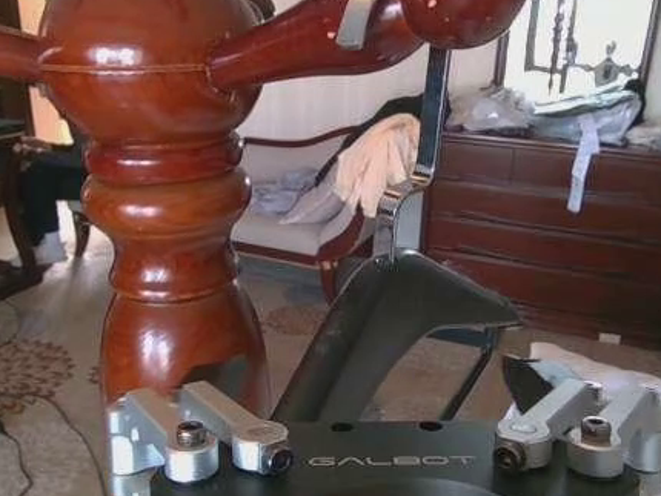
In camera coordinates, the coat stand at (x=152, y=191) has a depth of 0.25 m.
Measured in 3D, the distance from the coat stand at (x=152, y=191) to the surface at (x=649, y=9) is 3.08 m.
As far as I can tell, the surface at (x=306, y=323) is 2.87 m from the camera.
The actual distance between the surface at (x=306, y=323) and the surface at (x=466, y=181) is close to 1.00 m.
